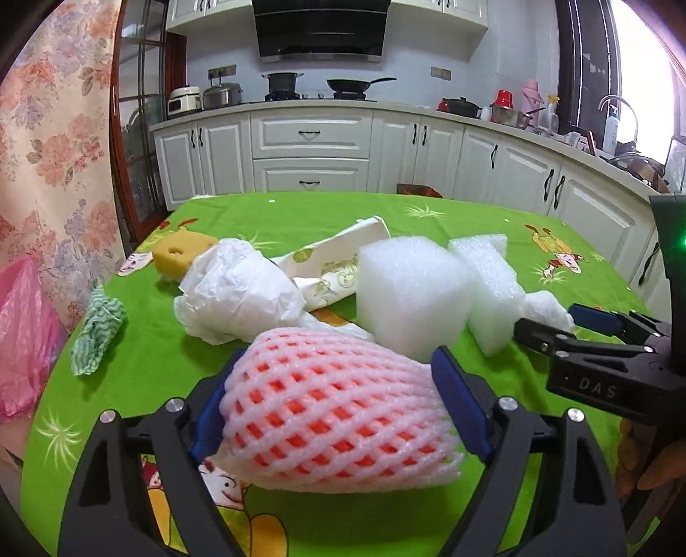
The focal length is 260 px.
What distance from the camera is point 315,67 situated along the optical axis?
1.488 metres

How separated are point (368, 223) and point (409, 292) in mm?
85

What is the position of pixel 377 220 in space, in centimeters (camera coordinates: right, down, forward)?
(2.7, -4.7, 19.6)

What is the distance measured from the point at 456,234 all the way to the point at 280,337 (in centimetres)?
29.7

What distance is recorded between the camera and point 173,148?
1.354 m

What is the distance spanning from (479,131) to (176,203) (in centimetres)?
206.0

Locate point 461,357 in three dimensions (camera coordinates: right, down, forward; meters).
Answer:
(0.085, 0.054, 0.170)

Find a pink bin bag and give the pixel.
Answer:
[22, 334]

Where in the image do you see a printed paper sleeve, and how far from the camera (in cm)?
(339, 262), 19.9 cm

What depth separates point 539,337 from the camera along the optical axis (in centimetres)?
12.6

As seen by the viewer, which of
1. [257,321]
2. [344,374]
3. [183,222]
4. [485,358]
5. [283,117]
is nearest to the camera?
[344,374]

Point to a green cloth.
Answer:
[97, 334]

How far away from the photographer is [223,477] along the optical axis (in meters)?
0.102

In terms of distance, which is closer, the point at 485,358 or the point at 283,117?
the point at 485,358

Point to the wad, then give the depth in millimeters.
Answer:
(545,304), 158 millimeters

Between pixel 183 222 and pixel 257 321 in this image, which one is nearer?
pixel 257 321

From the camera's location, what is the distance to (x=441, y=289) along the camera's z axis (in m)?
0.129

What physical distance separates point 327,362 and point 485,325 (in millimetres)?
128

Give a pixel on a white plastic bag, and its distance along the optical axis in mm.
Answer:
[240,291], 139 mm

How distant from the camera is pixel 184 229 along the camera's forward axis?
314 millimetres

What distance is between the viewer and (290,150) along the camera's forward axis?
144.0 centimetres

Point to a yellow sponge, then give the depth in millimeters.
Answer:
[180,253], 216 millimeters

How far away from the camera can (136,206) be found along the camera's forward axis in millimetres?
1485
